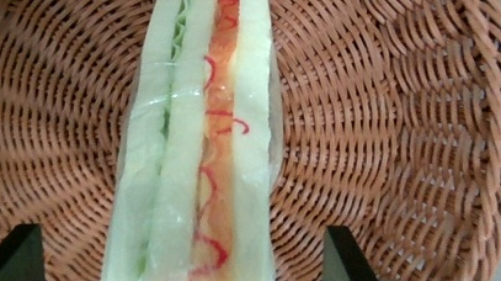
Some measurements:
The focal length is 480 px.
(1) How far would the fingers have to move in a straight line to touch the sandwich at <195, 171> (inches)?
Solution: 1.0 inches
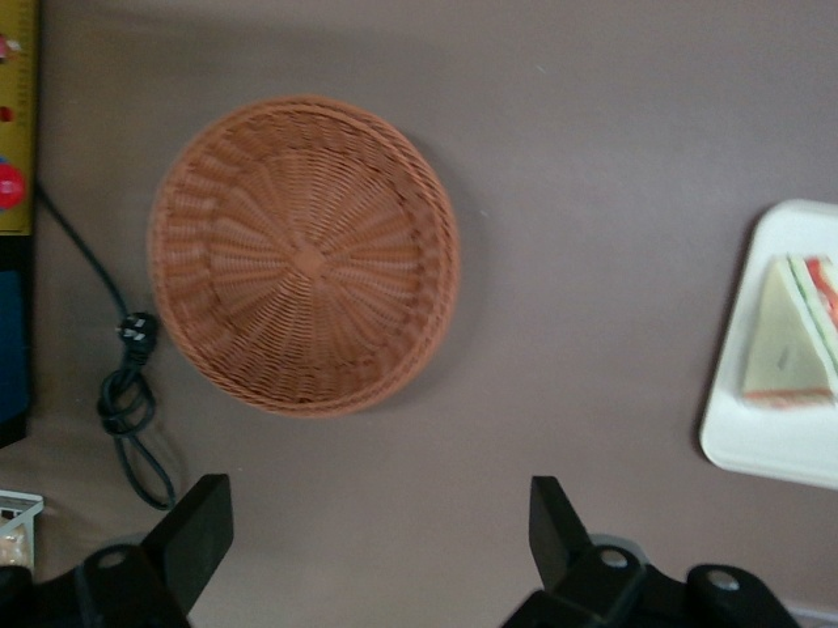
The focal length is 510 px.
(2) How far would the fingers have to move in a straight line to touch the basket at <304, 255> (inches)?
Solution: 14.7 inches
